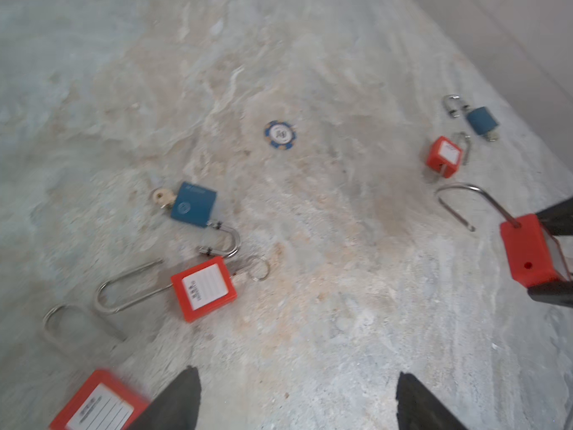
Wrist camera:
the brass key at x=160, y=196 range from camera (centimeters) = 28.2
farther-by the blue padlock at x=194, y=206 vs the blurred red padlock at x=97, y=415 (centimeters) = 8.2
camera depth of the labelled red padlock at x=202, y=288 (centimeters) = 24.1
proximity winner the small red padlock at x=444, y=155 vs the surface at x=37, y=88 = surface at x=37, y=88
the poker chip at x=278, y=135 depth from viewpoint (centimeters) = 35.0
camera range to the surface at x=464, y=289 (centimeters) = 33.1
